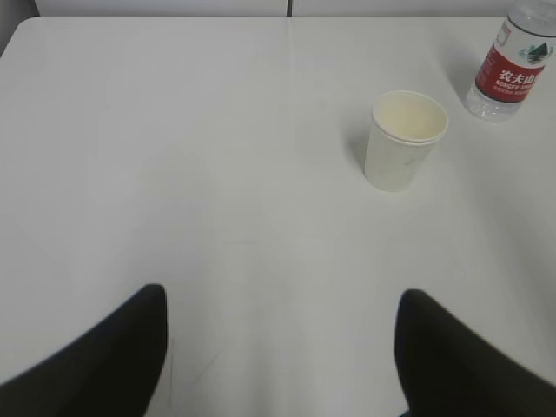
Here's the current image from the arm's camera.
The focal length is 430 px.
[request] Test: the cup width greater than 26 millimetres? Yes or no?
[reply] yes
